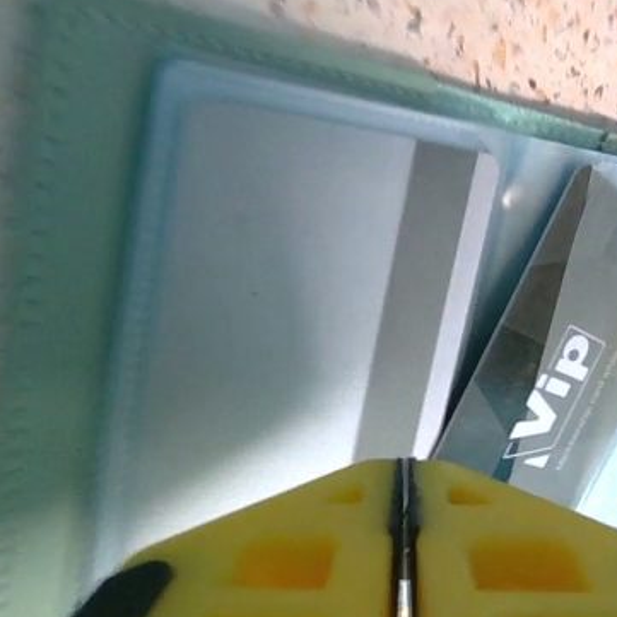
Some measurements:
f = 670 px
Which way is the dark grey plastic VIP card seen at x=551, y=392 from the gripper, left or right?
Right for the dark grey plastic VIP card seen at x=551, y=392.
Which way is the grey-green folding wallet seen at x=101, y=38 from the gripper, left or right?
Left for the grey-green folding wallet seen at x=101, y=38.
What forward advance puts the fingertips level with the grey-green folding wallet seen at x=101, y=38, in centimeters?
About 1.9 centimeters along the axis.
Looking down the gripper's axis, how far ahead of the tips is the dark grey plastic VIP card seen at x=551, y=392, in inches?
Estimated 1.6 inches.
